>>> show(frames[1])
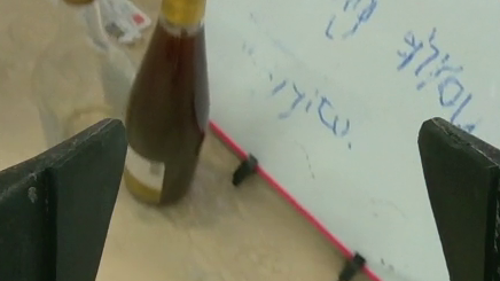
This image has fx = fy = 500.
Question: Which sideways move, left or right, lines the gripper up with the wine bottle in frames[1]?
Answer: left

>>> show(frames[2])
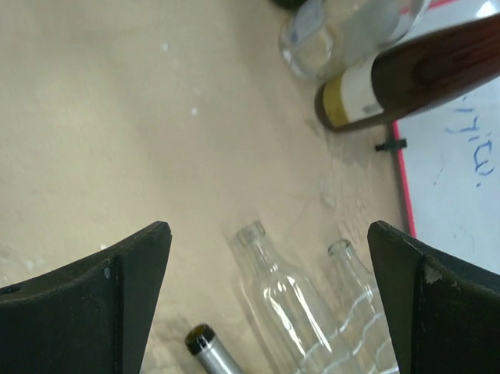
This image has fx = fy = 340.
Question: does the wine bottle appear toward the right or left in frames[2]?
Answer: right

